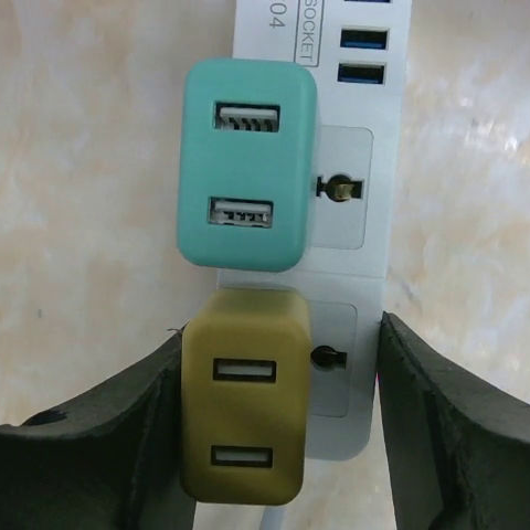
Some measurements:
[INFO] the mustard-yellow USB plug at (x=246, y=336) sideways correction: Left 1 centimetre
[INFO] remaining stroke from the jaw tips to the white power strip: 5 centimetres
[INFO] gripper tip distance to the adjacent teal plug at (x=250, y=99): 8 centimetres
